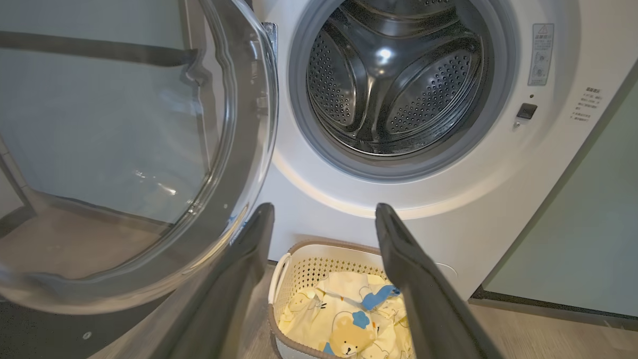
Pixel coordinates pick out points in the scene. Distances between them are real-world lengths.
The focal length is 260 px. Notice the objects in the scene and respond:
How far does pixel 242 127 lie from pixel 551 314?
0.838 m

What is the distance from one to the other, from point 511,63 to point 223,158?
40.9 cm

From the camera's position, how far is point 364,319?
454mm

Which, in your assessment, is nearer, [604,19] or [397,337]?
[604,19]

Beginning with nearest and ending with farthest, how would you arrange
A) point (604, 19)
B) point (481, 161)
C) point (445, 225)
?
point (604, 19), point (481, 161), point (445, 225)

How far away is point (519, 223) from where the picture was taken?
1.510 feet

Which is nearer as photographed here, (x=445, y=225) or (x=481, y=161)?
(x=481, y=161)

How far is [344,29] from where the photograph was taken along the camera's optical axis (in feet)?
1.186

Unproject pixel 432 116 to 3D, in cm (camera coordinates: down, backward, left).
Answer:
(-10.0, -41.0, -18.0)

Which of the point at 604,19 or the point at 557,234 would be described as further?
the point at 557,234

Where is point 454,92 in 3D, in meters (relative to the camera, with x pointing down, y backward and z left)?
(-0.130, -0.382, -0.201)

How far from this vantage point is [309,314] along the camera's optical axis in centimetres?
46.6

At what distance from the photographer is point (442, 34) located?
13.61 inches

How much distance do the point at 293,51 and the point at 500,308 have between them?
0.752 metres

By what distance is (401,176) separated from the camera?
47.9cm

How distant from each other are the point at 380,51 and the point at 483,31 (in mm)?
135

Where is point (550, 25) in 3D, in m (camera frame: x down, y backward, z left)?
(-0.194, -0.305, -0.291)

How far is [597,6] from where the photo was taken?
27.2 centimetres

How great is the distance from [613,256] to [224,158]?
0.724 m

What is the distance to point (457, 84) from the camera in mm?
374

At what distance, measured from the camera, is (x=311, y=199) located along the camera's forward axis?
0.523 m

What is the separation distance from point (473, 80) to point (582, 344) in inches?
27.74

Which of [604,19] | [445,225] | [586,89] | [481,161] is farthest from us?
[445,225]
